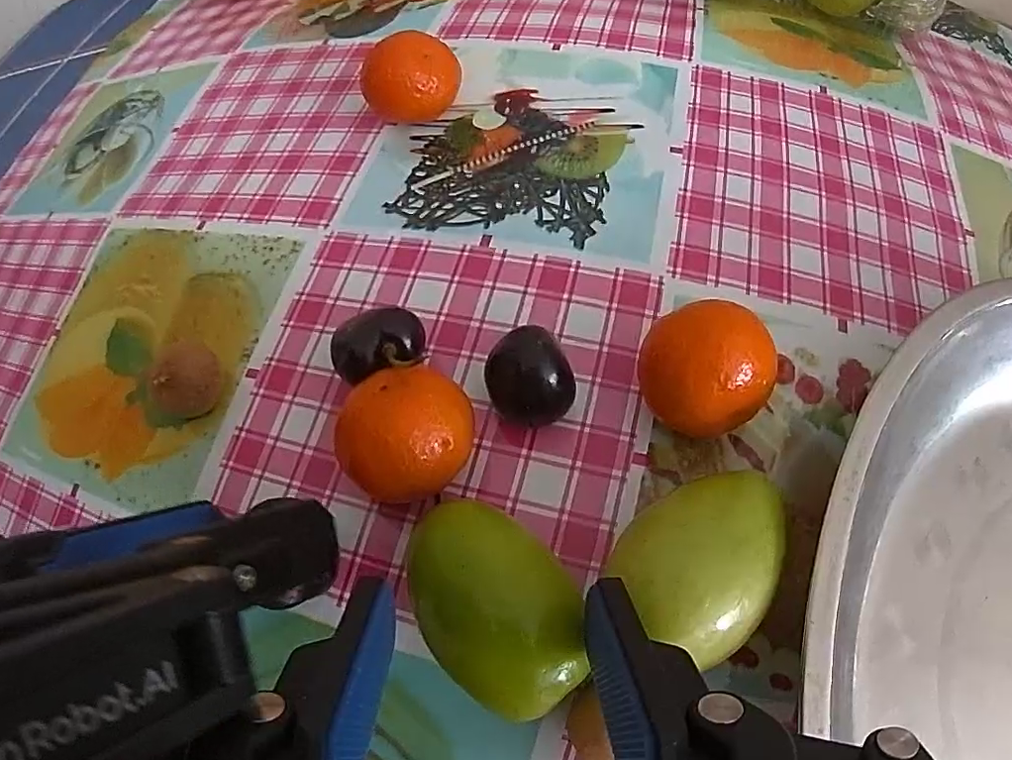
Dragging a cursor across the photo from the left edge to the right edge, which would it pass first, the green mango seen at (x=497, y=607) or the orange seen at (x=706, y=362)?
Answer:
The green mango.
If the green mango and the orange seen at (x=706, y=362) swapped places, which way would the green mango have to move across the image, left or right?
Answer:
Right.
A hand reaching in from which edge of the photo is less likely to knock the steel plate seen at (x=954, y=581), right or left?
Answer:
Left.
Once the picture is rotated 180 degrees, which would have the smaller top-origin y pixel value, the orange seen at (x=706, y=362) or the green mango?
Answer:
The green mango.
